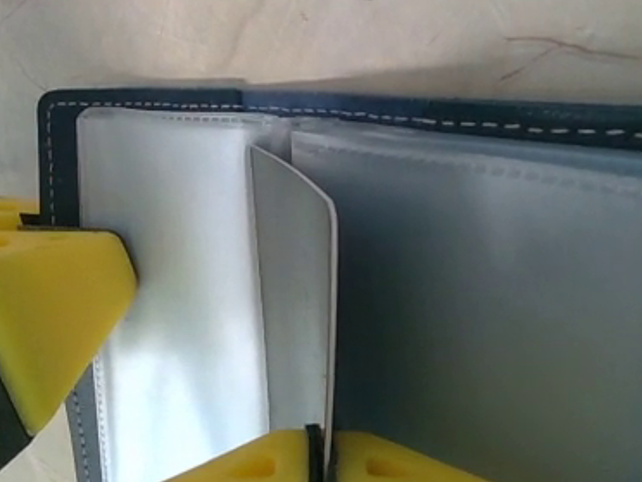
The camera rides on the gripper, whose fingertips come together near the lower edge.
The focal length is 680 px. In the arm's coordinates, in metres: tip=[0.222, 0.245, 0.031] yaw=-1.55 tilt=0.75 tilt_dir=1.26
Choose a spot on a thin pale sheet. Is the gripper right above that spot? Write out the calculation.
Thin pale sheet: pixel (294, 279)
Spot straight below the gripper: (387, 423)
Gap right in the picture ≈ -0.018 m
Gap up in the picture ≈ 0.019 m
Picture right, in the arm's axes = (cos(yaw), sin(yaw)) = (cos(-1.55), sin(-1.55)) = (0.021, -1.000)
Picture up, in the arm's axes = (-sin(yaw), cos(yaw)) = (1.000, 0.021)
Move = gap right × picture right + gap up × picture up = -0.018 × (0.021, -1.000) + 0.019 × (1.000, 0.021) = (0.019, 0.018) m
New position = tip + move = (0.222, 0.245) + (0.019, 0.018) = (0.241, 0.263) m
Length of the move = √(0.019² + 0.018²) = 0.026 m
Lined up (within 0.02 m)? 0.026 ≥ 0.02, so no
